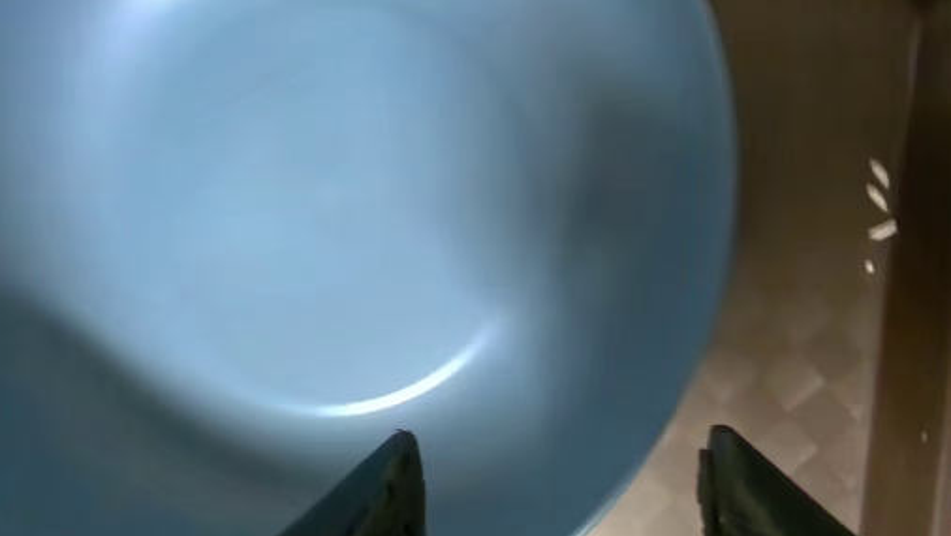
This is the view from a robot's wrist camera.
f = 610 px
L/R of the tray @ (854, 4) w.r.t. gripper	right
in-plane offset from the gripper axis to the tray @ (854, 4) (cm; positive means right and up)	[8.2, 6.5]
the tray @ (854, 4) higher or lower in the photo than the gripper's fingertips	higher
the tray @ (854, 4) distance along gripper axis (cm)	10.8
